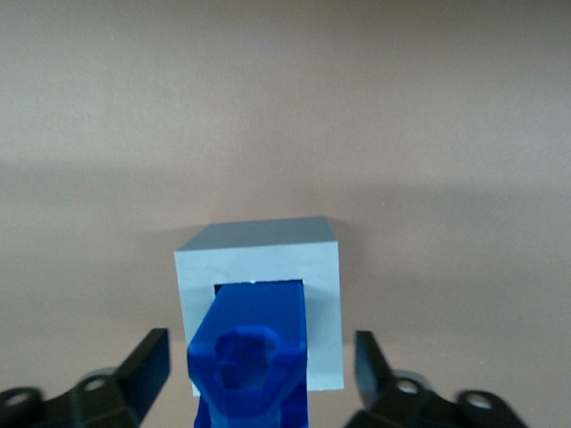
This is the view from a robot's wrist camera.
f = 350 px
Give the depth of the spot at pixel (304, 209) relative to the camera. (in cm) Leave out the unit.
26.6
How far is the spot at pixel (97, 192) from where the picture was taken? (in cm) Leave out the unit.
26.5
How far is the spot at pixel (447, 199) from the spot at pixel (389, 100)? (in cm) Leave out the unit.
8.8
